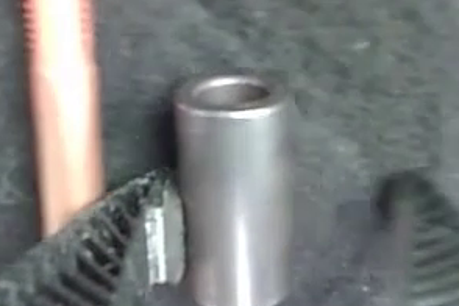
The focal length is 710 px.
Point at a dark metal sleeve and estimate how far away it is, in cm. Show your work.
Position in the image: (234, 191)
Edge pixels: (181, 197), (292, 192)
Size in the image = √((292 − 181)² + (197 − 192)²) = 111 px
Actual size ≈ 1.9 cm
Depth = focal length × actual size / size in the image = 710 × 1.9 / 111 = 12.2 cm
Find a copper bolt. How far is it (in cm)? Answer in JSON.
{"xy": [60, 120], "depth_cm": 12.1}
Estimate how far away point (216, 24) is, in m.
0.120
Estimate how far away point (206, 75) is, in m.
0.122
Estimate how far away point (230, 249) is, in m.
0.116
